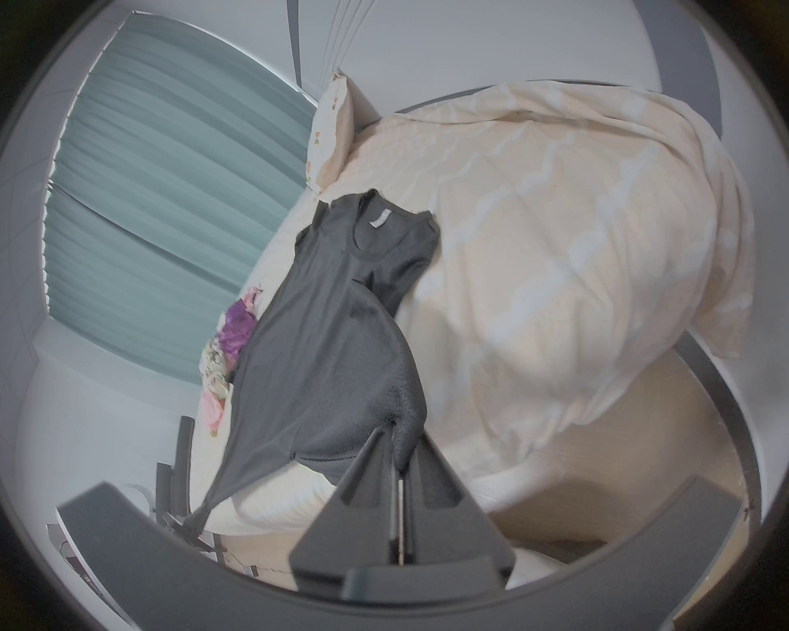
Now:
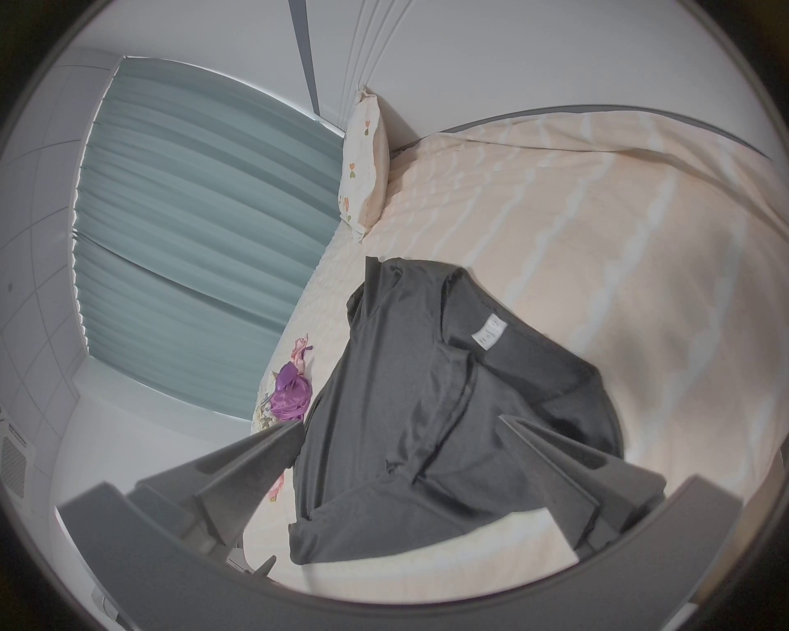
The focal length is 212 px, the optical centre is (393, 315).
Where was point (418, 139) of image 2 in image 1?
[379, 118]
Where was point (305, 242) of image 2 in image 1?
[270, 206]
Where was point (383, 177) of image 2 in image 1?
[343, 147]
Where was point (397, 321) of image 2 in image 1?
[325, 245]
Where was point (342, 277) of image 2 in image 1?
[296, 229]
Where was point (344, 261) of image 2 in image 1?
[301, 218]
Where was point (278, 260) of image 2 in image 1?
[242, 222]
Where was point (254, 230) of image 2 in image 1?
[223, 189]
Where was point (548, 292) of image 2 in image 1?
[412, 203]
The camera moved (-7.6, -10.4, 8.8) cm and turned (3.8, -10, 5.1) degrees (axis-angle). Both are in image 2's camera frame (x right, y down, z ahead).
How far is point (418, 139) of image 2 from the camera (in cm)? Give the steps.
Match in image 1: (379, 118)
Lens distortion: too large to triangulate
Estimated depth ≈ 51.9 cm
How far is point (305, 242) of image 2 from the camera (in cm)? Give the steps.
Match in image 1: (270, 206)
Lens distortion: too large to triangulate
Estimated depth ≈ 147.0 cm
